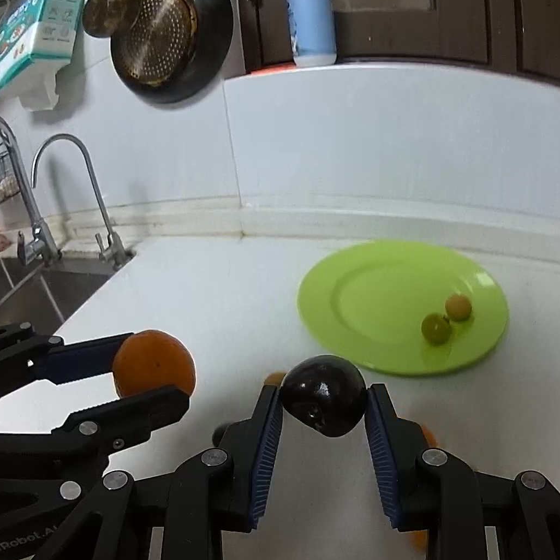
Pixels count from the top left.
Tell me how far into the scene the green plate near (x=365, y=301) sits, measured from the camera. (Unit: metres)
From the lens, the green plate near (x=365, y=301) is about 0.351 m away.
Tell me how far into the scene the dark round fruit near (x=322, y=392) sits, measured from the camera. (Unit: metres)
From the lens, the dark round fruit near (x=322, y=392) is about 0.104 m away.
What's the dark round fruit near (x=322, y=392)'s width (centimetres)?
The breadth of the dark round fruit near (x=322, y=392) is about 2.9 cm.
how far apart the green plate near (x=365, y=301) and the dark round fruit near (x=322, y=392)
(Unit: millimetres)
The Euclidean distance from the green plate near (x=365, y=301) to the dark round fruit near (x=322, y=392) measures 253 mm.
